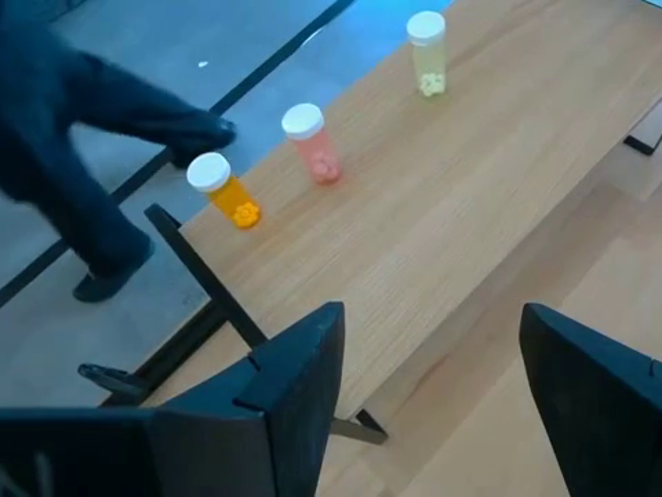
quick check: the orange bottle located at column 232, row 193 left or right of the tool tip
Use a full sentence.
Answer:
With the gripper as reference, the orange bottle located at column 232, row 193 sits to the left.
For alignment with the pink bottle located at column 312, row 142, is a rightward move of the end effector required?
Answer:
No.
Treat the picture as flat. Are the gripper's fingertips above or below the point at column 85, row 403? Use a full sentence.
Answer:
In the picture, the gripper's fingertips are above the point at column 85, row 403.
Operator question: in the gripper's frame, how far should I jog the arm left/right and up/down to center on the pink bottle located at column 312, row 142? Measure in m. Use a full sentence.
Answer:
To line the gripper up with the pink bottle located at column 312, row 142 in its own frame, it should move 0.062 m left and 0.023 m up.
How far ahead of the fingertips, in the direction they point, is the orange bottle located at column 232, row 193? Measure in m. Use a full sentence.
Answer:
The forward offset of the orange bottle located at column 232, row 193 from the gripper's fingertips along the gripper's axis is 0.202 m.
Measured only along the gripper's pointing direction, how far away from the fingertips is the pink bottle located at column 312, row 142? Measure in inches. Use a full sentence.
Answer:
The along-axis distance from the fingertips to the pink bottle located at column 312, row 142 works out to 8.1 in.
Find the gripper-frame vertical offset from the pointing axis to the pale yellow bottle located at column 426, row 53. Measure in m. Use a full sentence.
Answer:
For the arm to point straight at the pale yellow bottle located at column 426, row 53, its up/down shift in the gripper's frame is 0.081 m up.
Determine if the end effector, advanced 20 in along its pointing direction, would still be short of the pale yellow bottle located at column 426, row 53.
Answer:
No.
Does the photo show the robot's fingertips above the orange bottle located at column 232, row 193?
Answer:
No.
